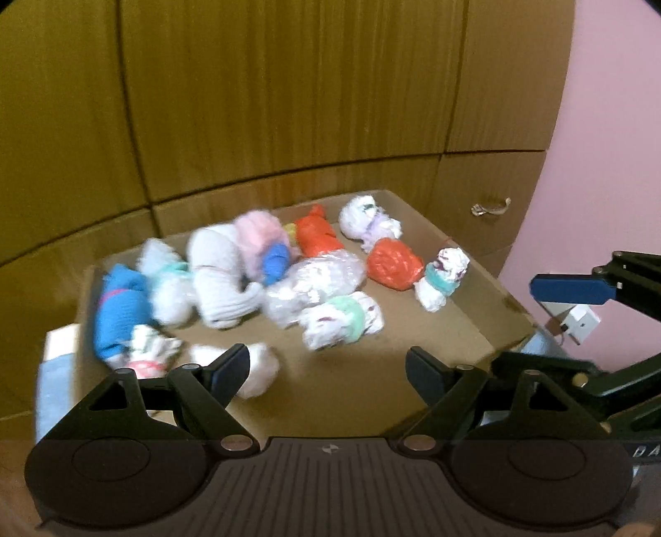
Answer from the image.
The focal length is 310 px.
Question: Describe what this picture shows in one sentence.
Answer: A black gripper is held in front of an open cardboard box containing small wrapped and tied bundles in white, blue, pink and red, with wooden cabinet panels behind it.

Question: What's the depth of point x=539, y=458 in this frame?
Answer: 4.4 cm.

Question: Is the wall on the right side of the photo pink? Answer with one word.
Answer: Yes

Question: Is point x=122, y=354 set back farther from the camera than point x=329, y=475? Write 1 for yes and 0 for no.
Answer: 1

Question: how much behind the shallow cardboard box located at x=468, y=326 is the white socket located at x=580, y=324
Answer: 22.7 cm.

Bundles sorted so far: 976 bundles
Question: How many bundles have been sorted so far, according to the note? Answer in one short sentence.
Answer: So far, 976 bundles have been sorted.

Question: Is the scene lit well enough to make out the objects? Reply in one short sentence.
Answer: Yes, the light is good enough to see the objects clearly.

